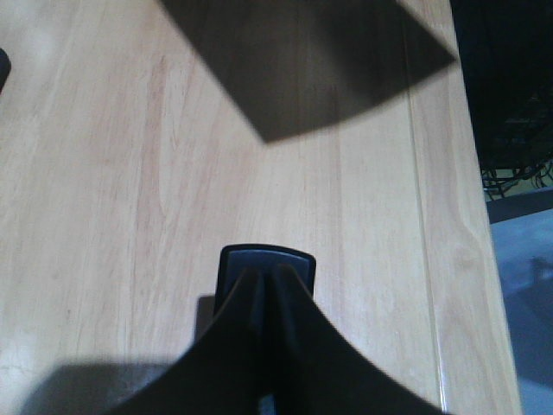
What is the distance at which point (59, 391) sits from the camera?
197 millimetres

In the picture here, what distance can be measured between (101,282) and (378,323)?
0.467ft

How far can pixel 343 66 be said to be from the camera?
0.291 meters

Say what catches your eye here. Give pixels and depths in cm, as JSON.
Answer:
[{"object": "desk", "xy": [104, 173], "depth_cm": 24.2}]

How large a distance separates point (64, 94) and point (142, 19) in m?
0.076

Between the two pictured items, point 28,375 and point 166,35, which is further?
point 166,35

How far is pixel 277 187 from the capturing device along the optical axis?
0.811 feet

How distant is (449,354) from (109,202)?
19.4 cm

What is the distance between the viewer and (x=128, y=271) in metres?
0.221

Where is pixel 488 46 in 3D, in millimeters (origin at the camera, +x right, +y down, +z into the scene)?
(312, -201, 606)

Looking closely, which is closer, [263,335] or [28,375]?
[263,335]

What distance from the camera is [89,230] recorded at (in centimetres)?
23.0

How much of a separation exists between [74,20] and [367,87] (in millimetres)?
199

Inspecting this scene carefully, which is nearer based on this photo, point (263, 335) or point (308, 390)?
point (308, 390)

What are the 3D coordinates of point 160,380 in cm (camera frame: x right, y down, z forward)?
(-1.6, 3.0, 6.7)

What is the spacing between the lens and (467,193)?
25.6cm

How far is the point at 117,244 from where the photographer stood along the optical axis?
0.743 ft

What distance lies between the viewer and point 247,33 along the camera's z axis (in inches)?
11.66
